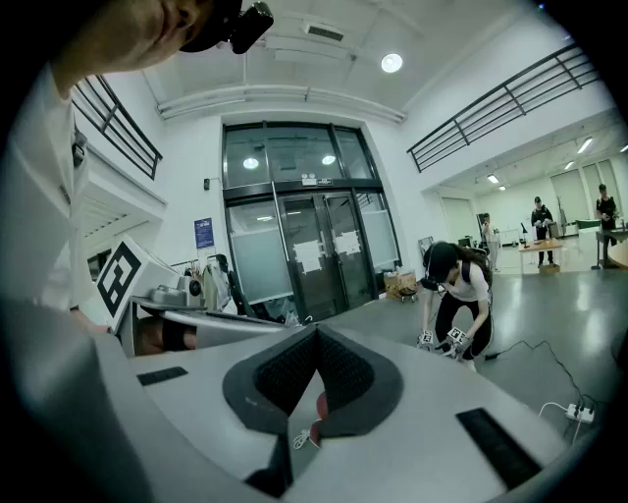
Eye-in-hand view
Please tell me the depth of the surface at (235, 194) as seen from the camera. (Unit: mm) 2519 millimetres or so.
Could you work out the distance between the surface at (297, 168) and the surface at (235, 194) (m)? ~1.429 metres
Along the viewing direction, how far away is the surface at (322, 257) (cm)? 294.6 centimetres, roughly.
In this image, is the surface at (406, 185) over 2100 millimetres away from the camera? Yep.
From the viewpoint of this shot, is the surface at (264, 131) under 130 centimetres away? Nope.
